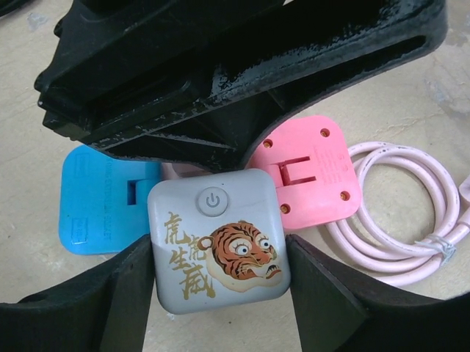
If the blue block at 106,185 rolls and bumps the glossy tiger-printed white charger cube at 214,215, does the glossy tiger-printed white charger cube at 214,215 get pushed right or left as the camera sees it?
Options: right | left
right

Reading this photo right to left, which comes first, the glossy tiger-printed white charger cube at 214,215 or the blue block at 106,185?
Options: the blue block | the glossy tiger-printed white charger cube
the glossy tiger-printed white charger cube

